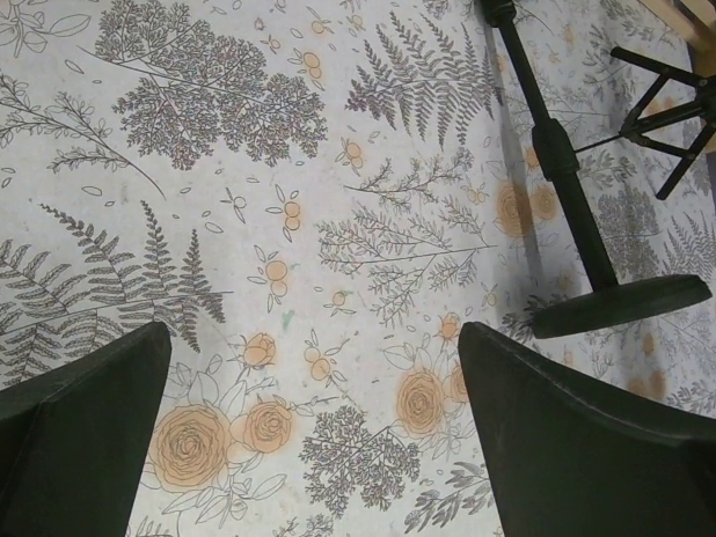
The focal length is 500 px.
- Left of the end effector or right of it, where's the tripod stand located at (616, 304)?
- Right
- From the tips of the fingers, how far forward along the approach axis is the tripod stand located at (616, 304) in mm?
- About 93 millimetres
